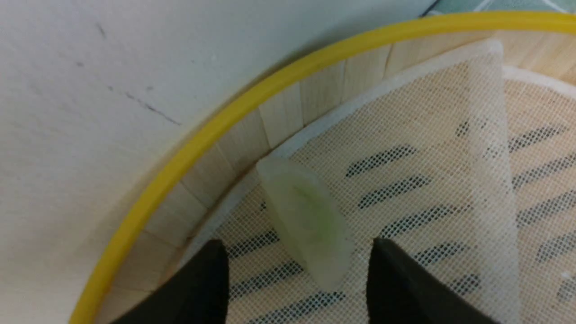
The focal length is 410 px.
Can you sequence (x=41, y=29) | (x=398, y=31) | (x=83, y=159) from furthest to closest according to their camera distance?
(x=398, y=31) > (x=83, y=159) > (x=41, y=29)

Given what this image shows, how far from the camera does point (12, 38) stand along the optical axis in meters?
0.07

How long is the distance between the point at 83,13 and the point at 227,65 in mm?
49

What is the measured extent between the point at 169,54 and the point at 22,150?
0.04 metres

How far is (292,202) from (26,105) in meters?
0.09

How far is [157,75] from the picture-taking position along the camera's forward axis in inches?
4.10

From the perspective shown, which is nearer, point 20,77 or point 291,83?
point 20,77

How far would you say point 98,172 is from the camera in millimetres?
110

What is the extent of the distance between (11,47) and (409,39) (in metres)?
0.12

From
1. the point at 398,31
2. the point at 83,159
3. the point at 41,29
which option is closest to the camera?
the point at 41,29

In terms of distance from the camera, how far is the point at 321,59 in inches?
5.47

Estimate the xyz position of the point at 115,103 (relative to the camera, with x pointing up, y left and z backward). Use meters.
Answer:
(0.015, 0.042, -0.099)

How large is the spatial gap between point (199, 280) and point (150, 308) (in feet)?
0.04

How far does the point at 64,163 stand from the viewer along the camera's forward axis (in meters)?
0.10

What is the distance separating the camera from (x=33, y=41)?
2.94 inches

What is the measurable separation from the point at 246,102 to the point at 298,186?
3.6 centimetres

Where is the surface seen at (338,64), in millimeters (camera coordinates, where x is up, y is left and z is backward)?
(36, -17, -143)

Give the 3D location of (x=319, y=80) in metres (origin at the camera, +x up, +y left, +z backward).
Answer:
(0.031, -0.010, -0.145)

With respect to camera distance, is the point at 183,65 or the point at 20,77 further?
the point at 183,65

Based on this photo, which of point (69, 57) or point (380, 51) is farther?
point (380, 51)

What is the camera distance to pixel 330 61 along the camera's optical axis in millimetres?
140

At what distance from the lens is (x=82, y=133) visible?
3.82 inches

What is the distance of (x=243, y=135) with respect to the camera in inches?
5.61
